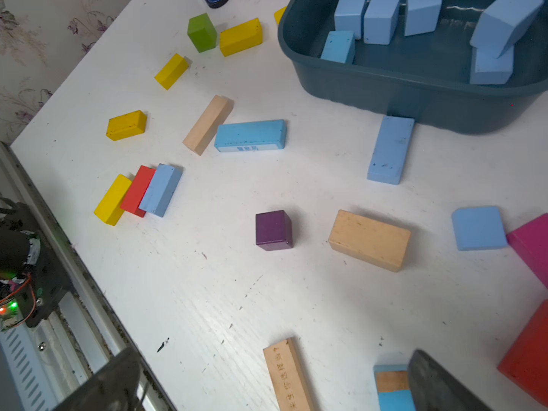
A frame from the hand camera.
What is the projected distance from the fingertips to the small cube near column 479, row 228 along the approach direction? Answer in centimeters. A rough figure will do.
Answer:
Close to 12 centimeters.
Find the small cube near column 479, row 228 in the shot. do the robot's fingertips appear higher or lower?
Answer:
The robot's fingertips are lower in the shot.
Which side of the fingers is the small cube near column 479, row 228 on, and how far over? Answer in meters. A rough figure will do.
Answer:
Maybe 0.16 meters to the right.
